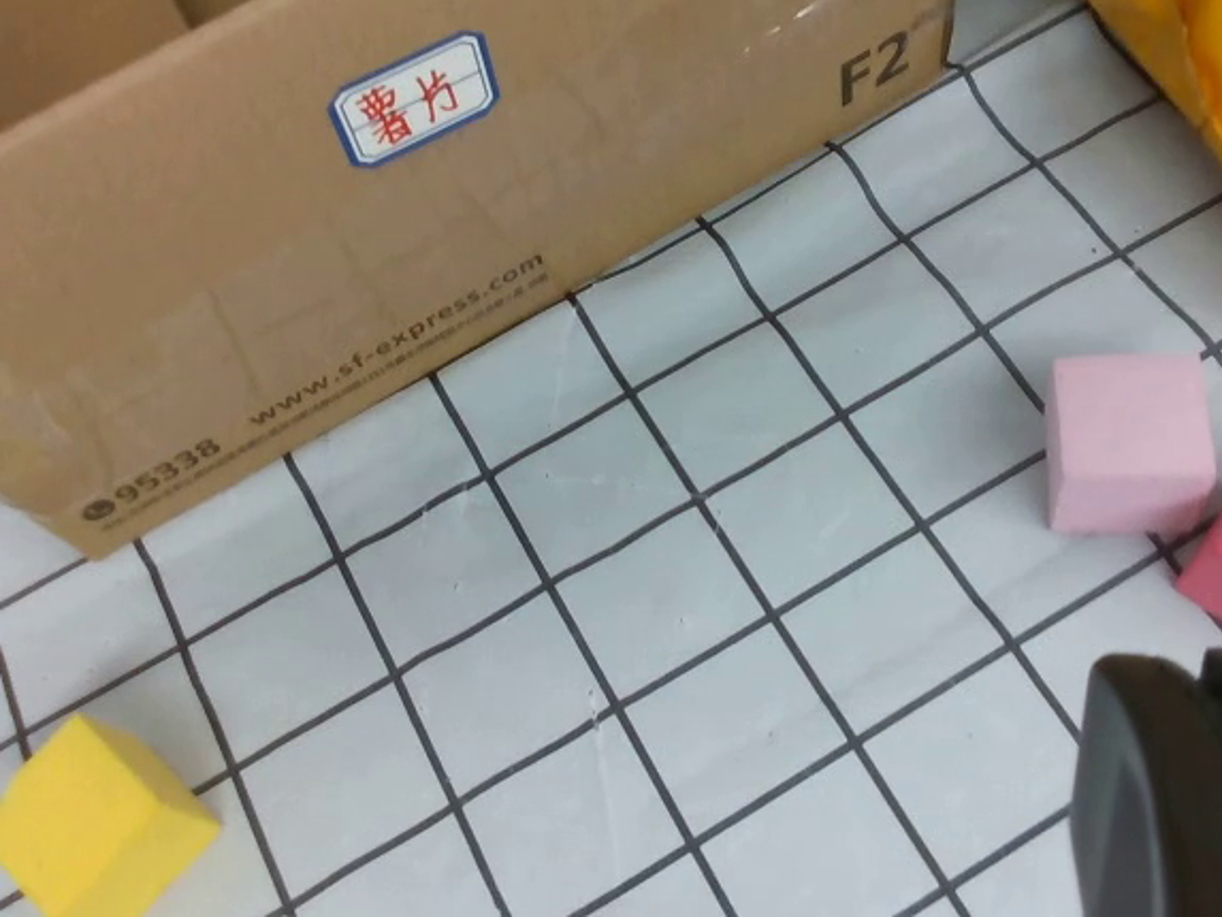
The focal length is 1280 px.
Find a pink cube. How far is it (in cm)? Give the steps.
Position in the image: (1131, 444)
Edges: (1131, 355), (1131, 534)
Apparent size = 534 - 355 = 179 px
Actual size ≈ 4.8 cm
Distance from the camera = focal length × actual size / apparent size = 1280 × 4.8 / 179 = 34.3 cm
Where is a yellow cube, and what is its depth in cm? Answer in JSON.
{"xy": [97, 813], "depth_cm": 31.5}
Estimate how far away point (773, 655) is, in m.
0.350
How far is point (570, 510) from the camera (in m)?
0.376
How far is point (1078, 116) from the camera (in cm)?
41.9
